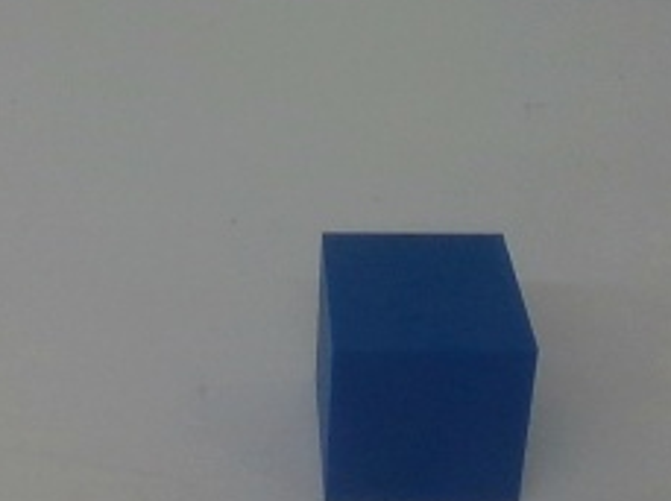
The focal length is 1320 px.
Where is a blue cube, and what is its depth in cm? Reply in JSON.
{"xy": [423, 364], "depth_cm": 32.0}
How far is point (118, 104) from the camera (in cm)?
54.6
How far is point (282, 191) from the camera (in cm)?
48.6
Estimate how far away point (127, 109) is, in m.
0.541
